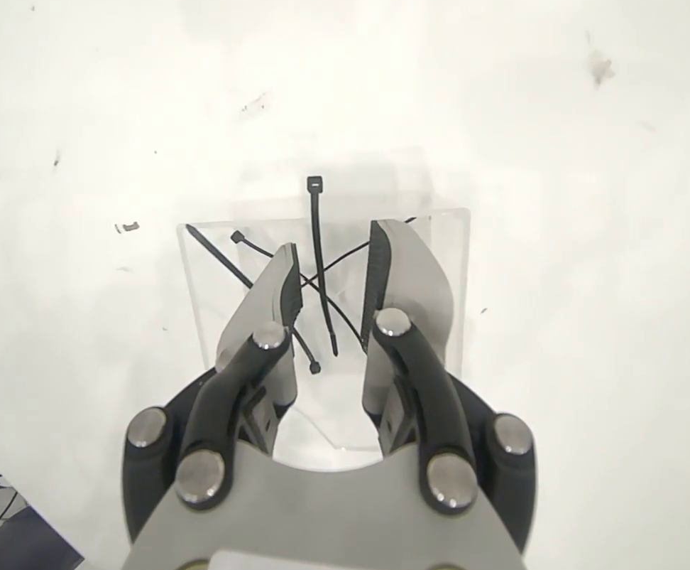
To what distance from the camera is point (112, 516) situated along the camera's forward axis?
220 millimetres

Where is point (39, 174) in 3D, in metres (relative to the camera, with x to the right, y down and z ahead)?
(-0.140, -0.050, 0.135)

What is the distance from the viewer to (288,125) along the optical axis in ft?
0.42

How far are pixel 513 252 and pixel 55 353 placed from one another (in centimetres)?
23.6

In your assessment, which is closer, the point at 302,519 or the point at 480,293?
the point at 302,519

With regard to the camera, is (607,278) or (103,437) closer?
(607,278)

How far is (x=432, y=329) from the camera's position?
0.324ft

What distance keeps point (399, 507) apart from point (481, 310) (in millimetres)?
115

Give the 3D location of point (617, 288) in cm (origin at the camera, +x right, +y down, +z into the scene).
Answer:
(11.9, 0.1, 15.3)

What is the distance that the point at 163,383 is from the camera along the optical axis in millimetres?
176

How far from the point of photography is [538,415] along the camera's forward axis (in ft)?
0.58

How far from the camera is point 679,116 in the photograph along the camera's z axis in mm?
126

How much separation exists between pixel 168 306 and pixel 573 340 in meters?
0.19

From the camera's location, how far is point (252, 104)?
0.12m

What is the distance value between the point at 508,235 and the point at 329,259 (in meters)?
0.07

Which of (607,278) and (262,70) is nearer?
(262,70)

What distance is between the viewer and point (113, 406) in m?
0.18

